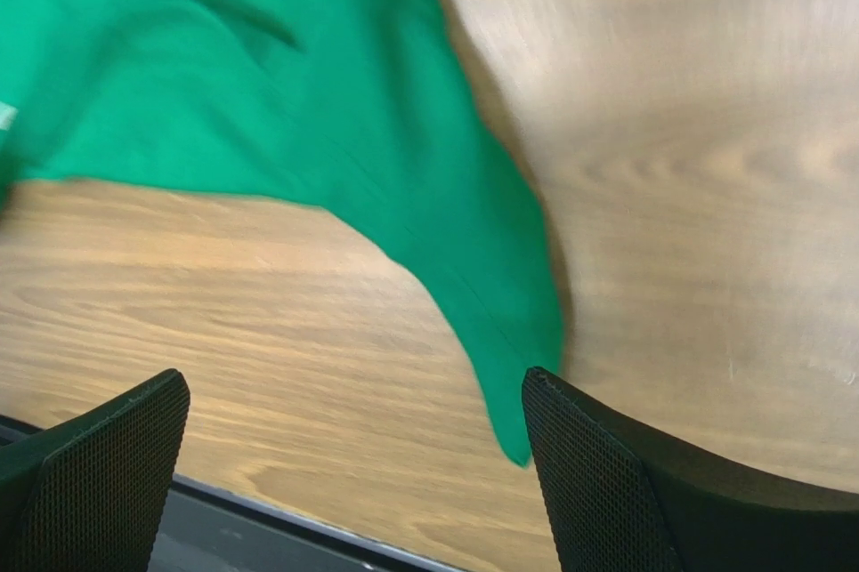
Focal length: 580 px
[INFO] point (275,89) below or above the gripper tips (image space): above
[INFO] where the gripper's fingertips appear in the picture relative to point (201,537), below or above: above
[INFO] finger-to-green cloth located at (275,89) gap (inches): 6.1
